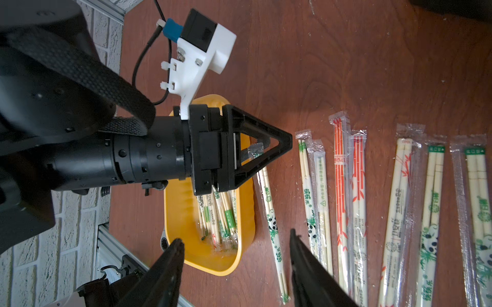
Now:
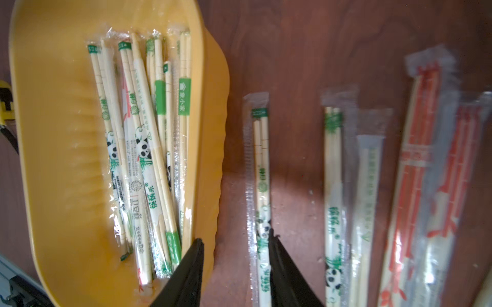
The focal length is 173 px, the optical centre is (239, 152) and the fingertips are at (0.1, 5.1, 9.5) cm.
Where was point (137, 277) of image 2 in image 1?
[212, 243]
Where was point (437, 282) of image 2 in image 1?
[361, 226]
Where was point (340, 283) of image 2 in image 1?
[315, 234]
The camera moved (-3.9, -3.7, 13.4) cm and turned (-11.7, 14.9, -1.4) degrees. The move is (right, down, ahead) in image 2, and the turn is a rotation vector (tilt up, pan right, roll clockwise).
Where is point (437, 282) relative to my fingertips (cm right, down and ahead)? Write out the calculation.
Same point in image 1: (361, 226)
Lens distortion: small
Without the rotation = (361, 226) rotated by (11.7, -14.9, 1.4) degrees = (297, 182)
Parallax in x = 297 - 437 = -140 px
Pixels from centre = 297 - 239 = 58 px
Depth = (focal length · move right - pixels from centre · move ahead) / parallax = (173 · (-3.9) - 58 · 13.4) / (-140) = (-674.7 - 777.2) / (-140) = -1451.9 / (-140) = 10.4 cm
Right of the camera ≈ 12.0 cm
Down from the camera ≈ 7.4 cm
From the fingertips = (right, down, depth) - fingertips = (12.0, 7.4, 10.4) - (0.1, 5.1, 9.5) = (11.9, 2.3, 0.9) cm
Would the fingertips close on that exact spot? no
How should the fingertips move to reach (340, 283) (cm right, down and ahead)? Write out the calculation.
Same point in image 1: (315, 234)
Lens distortion: small
Without the rotation = (315, 234) rotated by (11.7, -14.9, 1.4) degrees = (261, 191)
Parallax in y = 191 - 283 = -92 px
Pixels from centre = 191 - 152 = 39 px
Depth = (focal length · move down - pixels from centre · move ahead) / parallax = (173 · (-3.7) - 39 · 13.4) / (-92) = (-640.1 - 522.6) / (-92) = -1162.7 / (-92) = 12.6 cm
Right of the camera ≈ 7.4 cm
Down from the camera ≈ 9.0 cm
From the fingertips = (right, down, depth) - fingertips = (7.4, 9.0, 12.6) - (0.1, 5.1, 9.5) = (7.3, 3.9, 3.1) cm
Would the fingertips close on that exact spot? no
